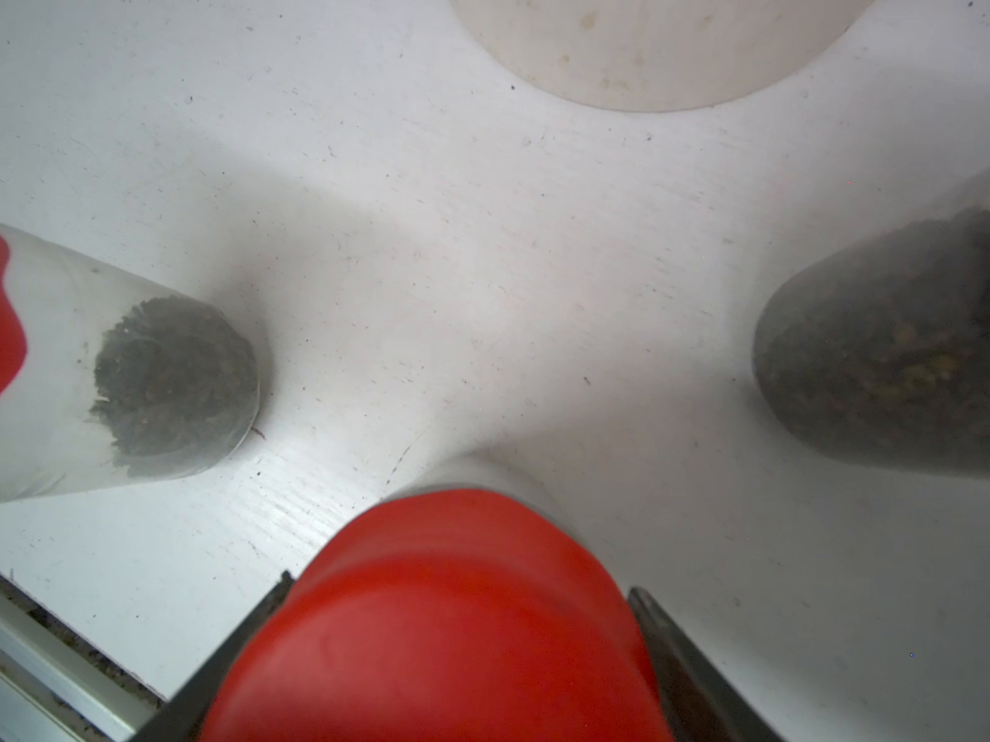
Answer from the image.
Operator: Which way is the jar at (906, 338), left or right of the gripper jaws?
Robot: right
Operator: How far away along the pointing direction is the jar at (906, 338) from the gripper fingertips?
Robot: 3.1 centimetres
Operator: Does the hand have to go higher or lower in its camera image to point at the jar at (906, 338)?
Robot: up
